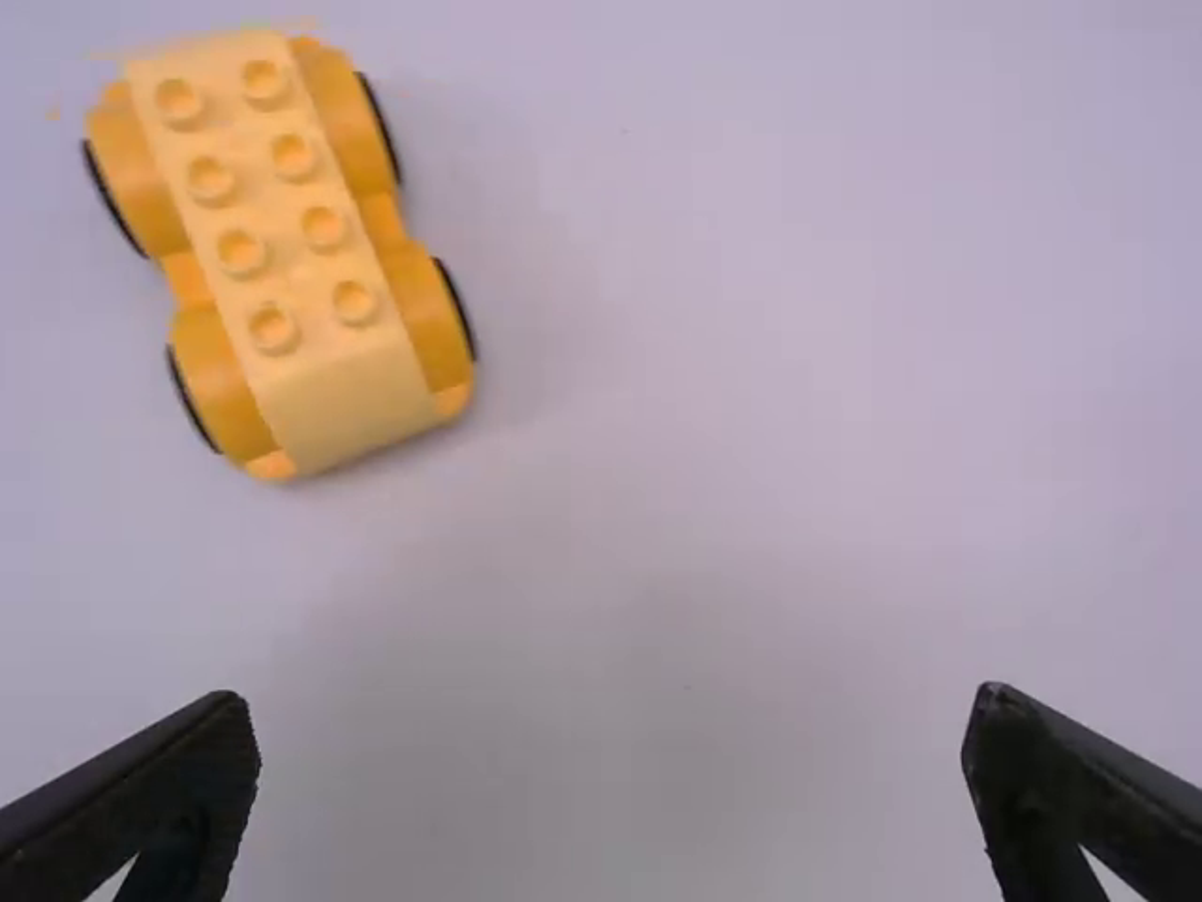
Operator: Teleop here, how wide is the small orange-yellow plastic block so I can set the jaws in cm?
Robot: 3.1 centimetres
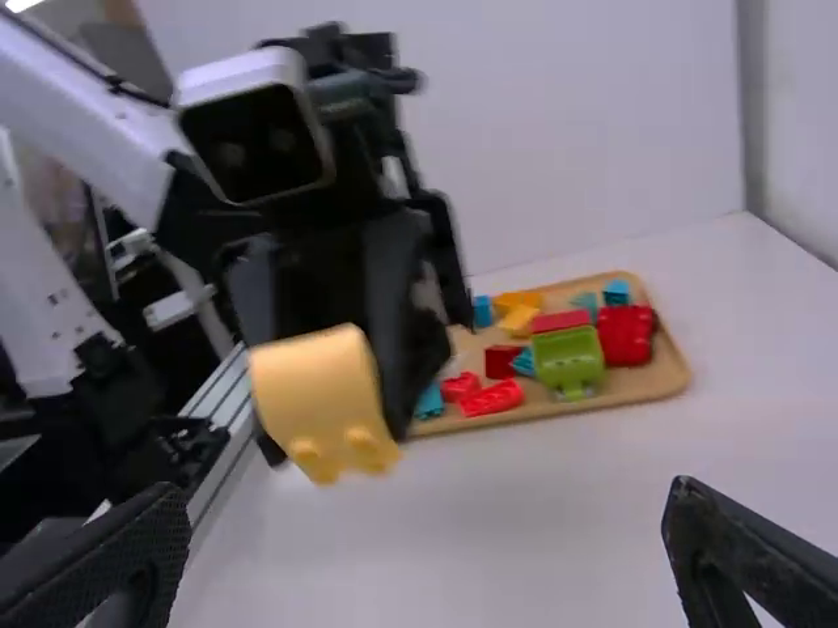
Operator: Teleop here, how wide is the yellow block seen at (312, 380) so I can set the jaws in cm?
Robot: 3.2 centimetres
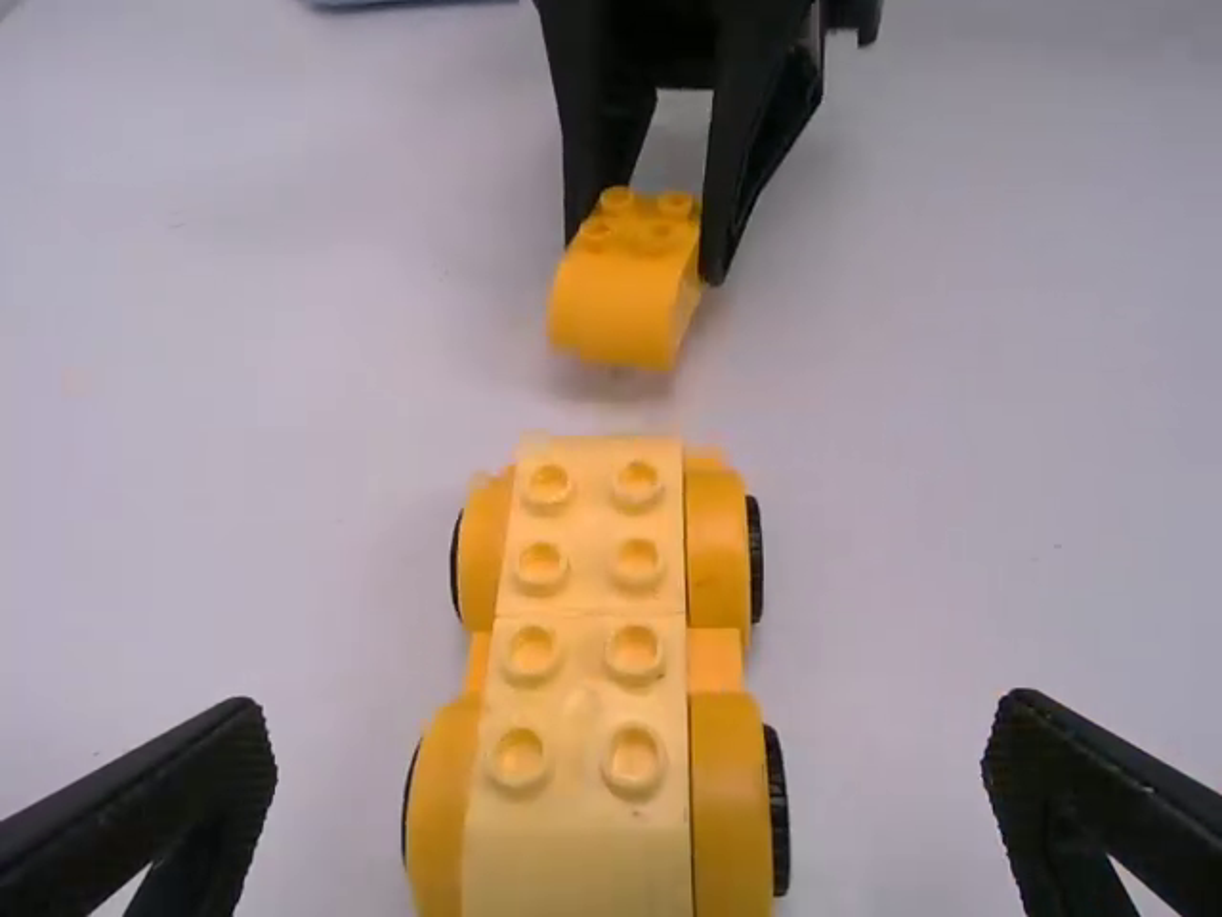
Operator: Teleop here, how wide is the yellow studded block seen at (625, 291) so I can set the jaws in cm?
Robot: 3.6 centimetres
